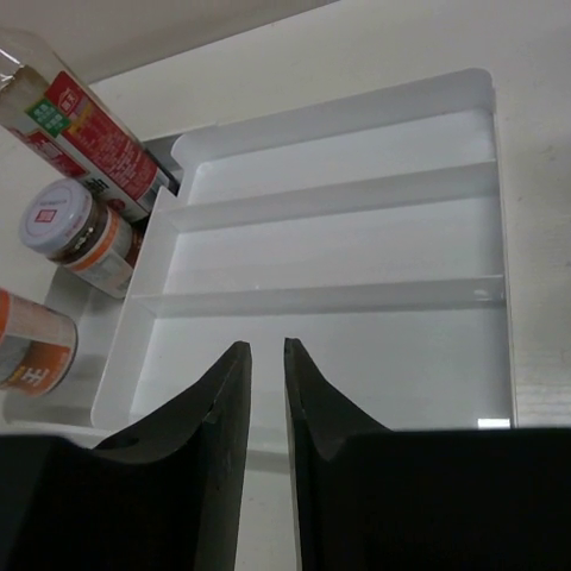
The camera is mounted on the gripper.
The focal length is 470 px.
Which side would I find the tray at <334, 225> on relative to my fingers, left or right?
right
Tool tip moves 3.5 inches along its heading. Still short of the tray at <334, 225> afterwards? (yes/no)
yes
